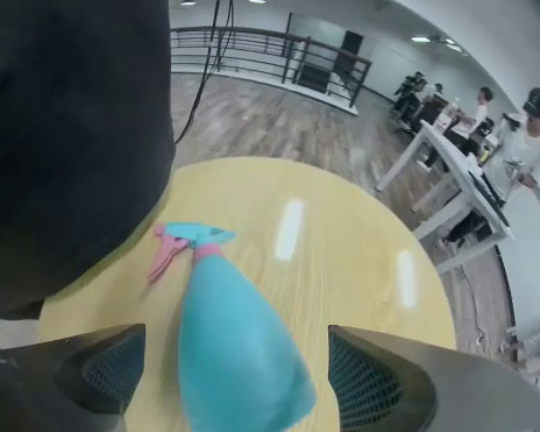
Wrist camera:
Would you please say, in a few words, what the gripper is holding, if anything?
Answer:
Nothing is clamped in its jaws.
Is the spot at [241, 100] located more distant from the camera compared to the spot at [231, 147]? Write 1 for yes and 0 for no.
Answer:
1
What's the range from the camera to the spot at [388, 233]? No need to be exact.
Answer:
1 foot
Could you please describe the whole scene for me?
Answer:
A gripper's view looks over a round, pale yellow table with a teal and pink spray bottle on it, and a large dark shape fills the upper left. Behind it is a room with a grey wood-look floor and a dark railing. On the right, several people are gathered around a white table.
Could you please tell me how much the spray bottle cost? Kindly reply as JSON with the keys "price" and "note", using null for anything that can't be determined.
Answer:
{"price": null, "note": "The price can't be told from the photo."}
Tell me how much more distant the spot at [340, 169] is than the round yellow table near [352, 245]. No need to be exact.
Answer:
5 feet
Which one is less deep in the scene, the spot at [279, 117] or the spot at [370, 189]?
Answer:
The spot at [370, 189]
